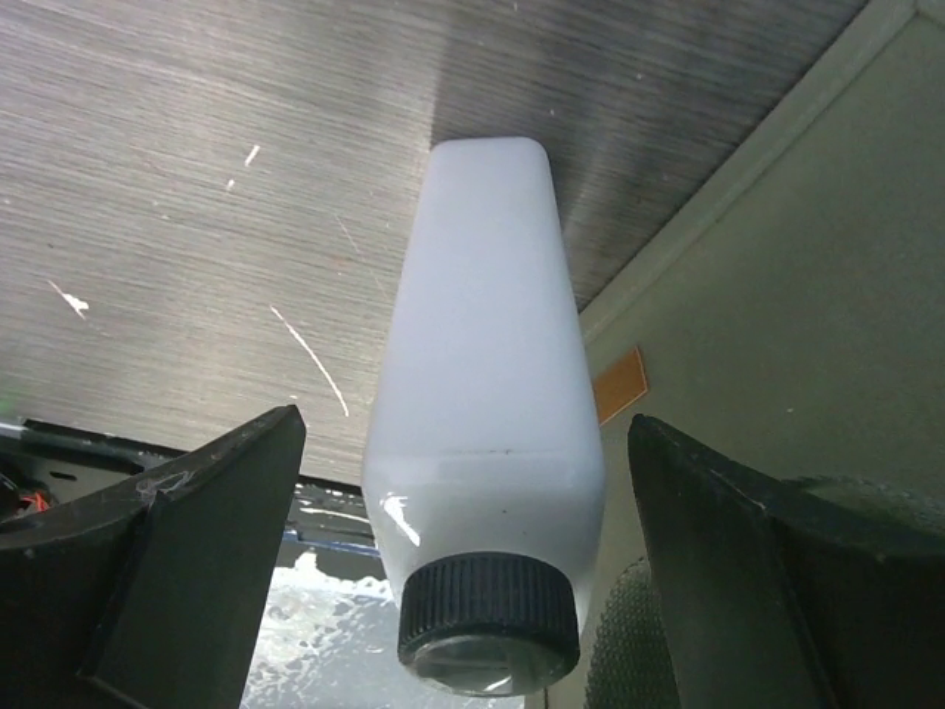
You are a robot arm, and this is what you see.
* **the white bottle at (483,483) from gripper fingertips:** 0.049m
